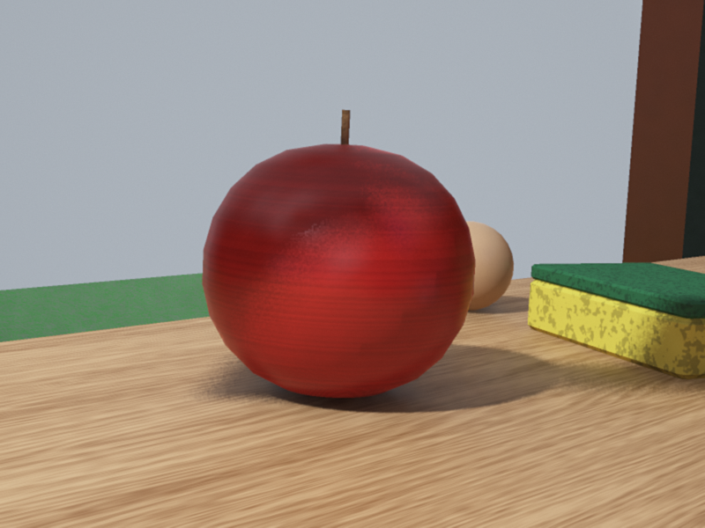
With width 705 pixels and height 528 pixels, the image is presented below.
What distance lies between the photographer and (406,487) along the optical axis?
0.256 m

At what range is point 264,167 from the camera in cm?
32.1

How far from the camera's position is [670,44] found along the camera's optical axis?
16.992ft

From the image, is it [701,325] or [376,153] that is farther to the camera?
[701,325]

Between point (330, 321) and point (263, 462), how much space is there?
47 millimetres

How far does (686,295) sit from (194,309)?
14.869 feet

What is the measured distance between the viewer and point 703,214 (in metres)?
2.259

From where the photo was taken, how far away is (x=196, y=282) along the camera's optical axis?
5643 mm

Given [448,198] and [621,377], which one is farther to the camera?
[621,377]

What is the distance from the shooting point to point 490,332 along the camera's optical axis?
1.495 feet

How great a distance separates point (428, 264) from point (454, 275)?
0.037ft

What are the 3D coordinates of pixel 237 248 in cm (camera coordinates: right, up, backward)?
(-3.1, 0.4, -31.0)

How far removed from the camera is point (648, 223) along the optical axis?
17.535 feet

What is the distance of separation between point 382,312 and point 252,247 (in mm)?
39

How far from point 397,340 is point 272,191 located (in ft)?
0.174

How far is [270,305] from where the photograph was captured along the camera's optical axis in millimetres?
304

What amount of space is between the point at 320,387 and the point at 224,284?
0.039 m

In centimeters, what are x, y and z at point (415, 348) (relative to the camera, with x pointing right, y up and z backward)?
(1.7, -2.3, -31.2)

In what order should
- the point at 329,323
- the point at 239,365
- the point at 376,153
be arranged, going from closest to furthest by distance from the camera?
the point at 329,323, the point at 376,153, the point at 239,365

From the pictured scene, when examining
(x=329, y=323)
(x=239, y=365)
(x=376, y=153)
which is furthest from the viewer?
(x=239, y=365)

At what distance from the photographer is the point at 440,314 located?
0.313 m

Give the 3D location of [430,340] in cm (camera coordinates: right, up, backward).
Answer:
(2.2, -2.1, -31.4)
